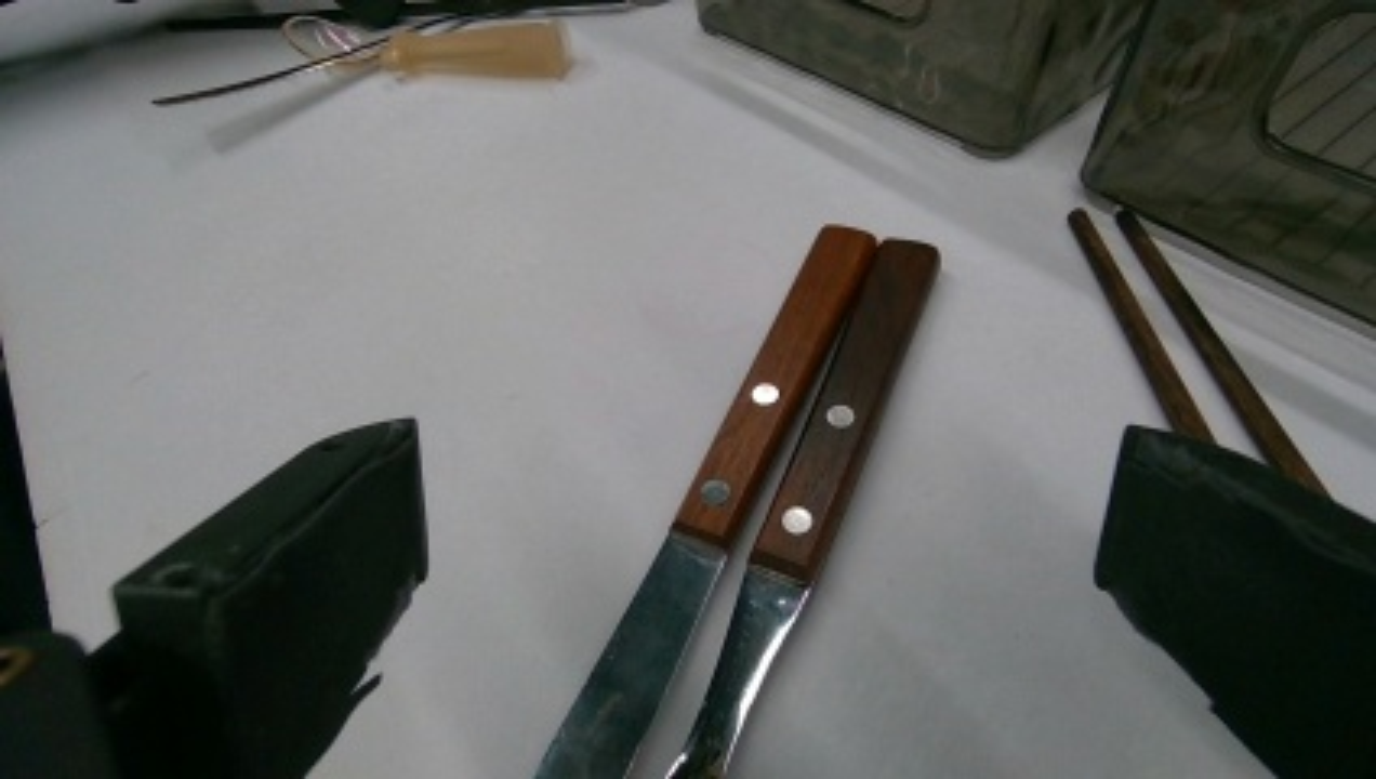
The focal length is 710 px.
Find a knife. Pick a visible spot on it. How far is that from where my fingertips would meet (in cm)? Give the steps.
Where the fingertips would meet: pixel (743, 431), depth: about 11.2 cm
Knife: pixel (595, 744), depth: about 11.8 cm
Ahead = object depth - fingertip depth = 11.8 - 11.2 = 0.6 cm
Right of the fingertips: about -2.4 cm
Down from the fingertips: about 5.3 cm
Straight-line distance = sqrt(ahead^2 + right^2 + down^2) = sqrt(0.6^2 + (-2.4)^2 + 5.3^2) = 5.8 cm
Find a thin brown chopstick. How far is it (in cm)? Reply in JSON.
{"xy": [1267, 433], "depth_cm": 14.6}
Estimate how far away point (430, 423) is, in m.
0.18
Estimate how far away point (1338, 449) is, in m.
0.14
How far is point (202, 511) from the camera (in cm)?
16.6
